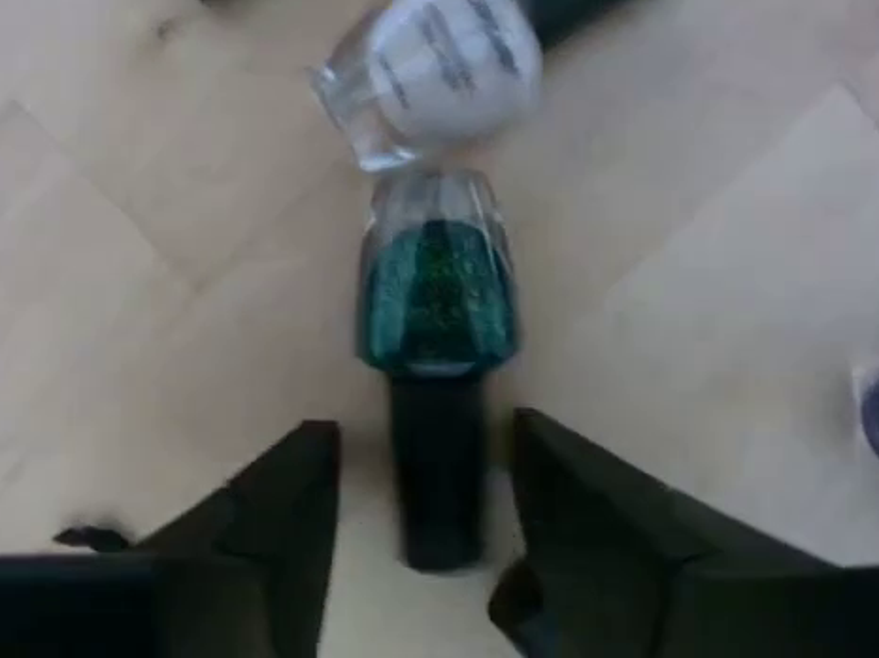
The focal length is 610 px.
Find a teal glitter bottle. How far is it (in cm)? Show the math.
Pixel: (440, 334)
Endpoints: (437, 172), (437, 570)
Size in pixels = 570 - 172 = 398 px
True size: about 6.3 cm
Depth = focal length * true size / size in pixels = 610 * 6.3 / 398 = 9.7 cm
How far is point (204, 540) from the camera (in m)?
0.062
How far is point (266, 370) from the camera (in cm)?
10.2
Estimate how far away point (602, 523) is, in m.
0.073
